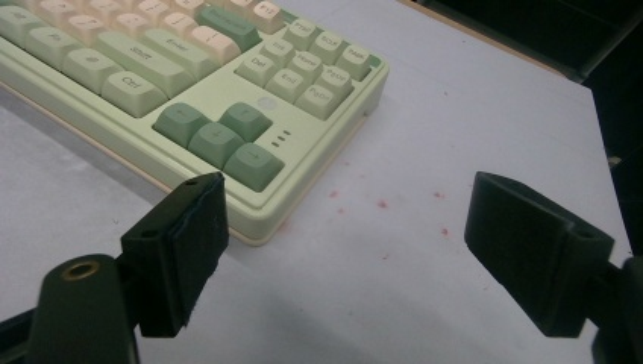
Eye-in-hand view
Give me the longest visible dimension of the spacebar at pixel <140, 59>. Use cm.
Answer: 5.1cm
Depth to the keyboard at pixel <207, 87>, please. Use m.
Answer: 0.167m
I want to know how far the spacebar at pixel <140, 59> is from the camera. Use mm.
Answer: 157mm
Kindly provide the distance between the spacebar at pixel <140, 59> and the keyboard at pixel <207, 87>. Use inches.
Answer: 1.3in
